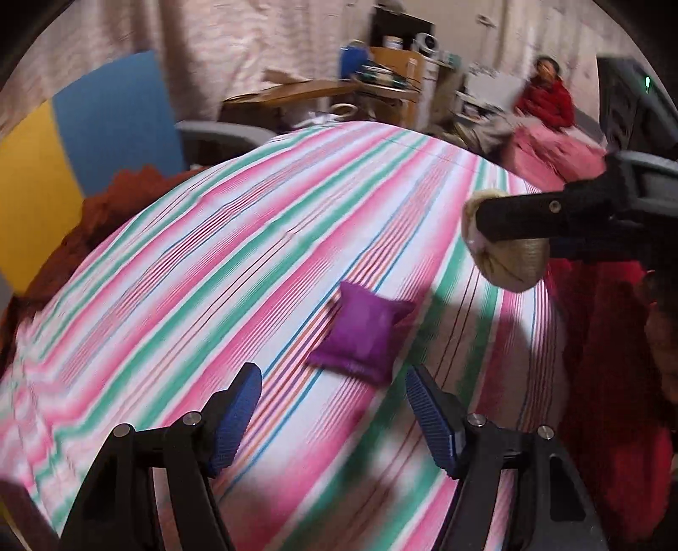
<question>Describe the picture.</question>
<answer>Black gripper fingers reach toward a small purple pillow-shaped object on a striped cloth, while another gripper holds a beige object and a person in red sits in the background.</answer>
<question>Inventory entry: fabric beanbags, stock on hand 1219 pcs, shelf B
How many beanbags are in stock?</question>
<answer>1219 pcs</answer>
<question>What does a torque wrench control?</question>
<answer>How tightly a fastener is turned</answer>
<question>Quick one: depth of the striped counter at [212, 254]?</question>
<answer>About 23.7 centimeters.</answer>
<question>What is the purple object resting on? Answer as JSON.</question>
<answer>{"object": "purple object", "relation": "on", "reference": "striped cloth"}</answer>
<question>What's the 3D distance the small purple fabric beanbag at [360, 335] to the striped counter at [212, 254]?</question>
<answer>About 16.8 centimeters.</answer>
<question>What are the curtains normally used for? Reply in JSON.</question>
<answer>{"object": "curtains", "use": "blocking light and giving privacy"}</answer>
